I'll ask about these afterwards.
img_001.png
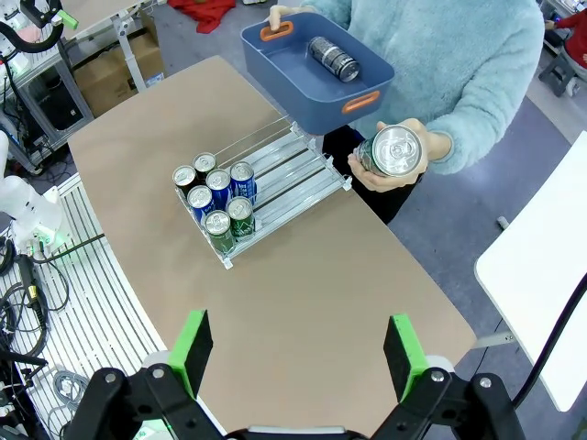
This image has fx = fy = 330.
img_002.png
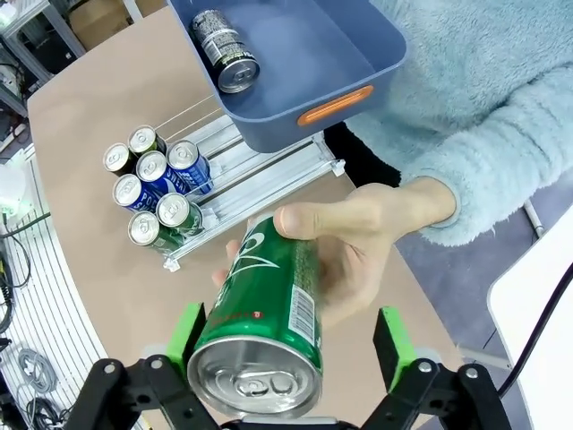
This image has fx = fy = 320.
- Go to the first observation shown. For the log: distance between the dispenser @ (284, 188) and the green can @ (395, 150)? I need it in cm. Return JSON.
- {"answer_cm": 42.6}
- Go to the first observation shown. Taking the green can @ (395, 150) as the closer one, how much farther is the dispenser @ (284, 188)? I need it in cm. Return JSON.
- {"answer_cm": 39.4}
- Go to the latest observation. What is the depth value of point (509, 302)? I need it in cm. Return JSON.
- {"answer_cm": 56.6}
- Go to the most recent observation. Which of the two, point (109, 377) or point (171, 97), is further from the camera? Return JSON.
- {"answer": "point (171, 97)"}
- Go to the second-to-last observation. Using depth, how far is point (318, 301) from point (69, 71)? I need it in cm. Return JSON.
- {"answer_cm": 202.7}
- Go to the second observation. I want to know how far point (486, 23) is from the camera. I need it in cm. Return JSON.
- {"answer_cm": 28.4}
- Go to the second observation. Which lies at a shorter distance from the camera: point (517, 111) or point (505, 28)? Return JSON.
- {"answer": "point (505, 28)"}
